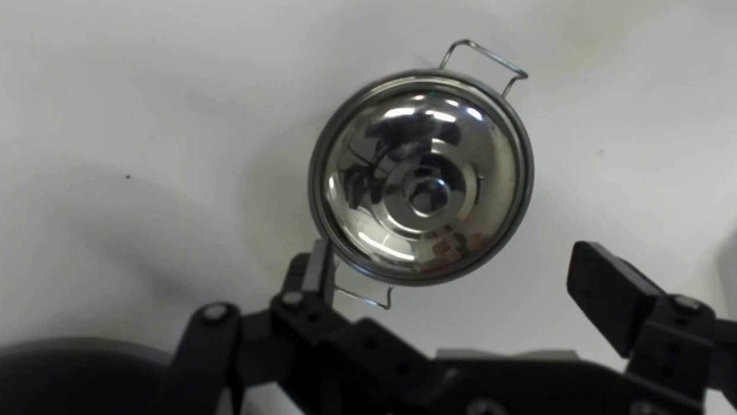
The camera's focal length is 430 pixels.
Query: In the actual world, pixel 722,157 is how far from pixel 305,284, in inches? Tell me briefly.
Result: From pixel 722,157 to pixel 305,284 it is 9.6 in.
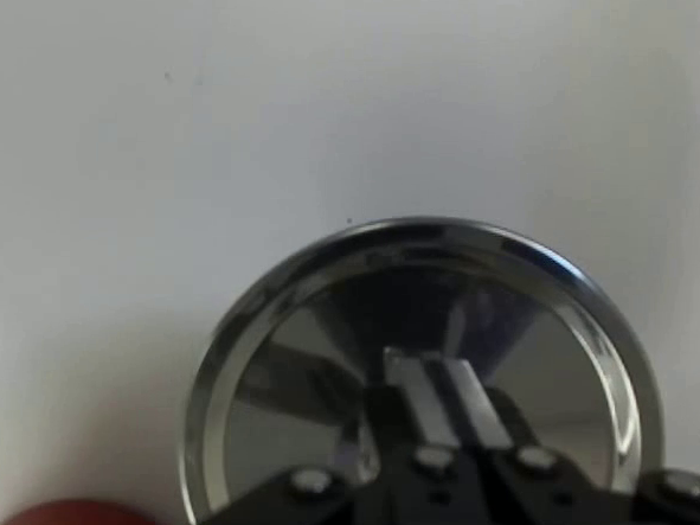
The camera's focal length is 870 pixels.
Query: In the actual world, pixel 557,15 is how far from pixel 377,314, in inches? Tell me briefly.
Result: From pixel 557,15 to pixel 377,314 it is 3.8 in.
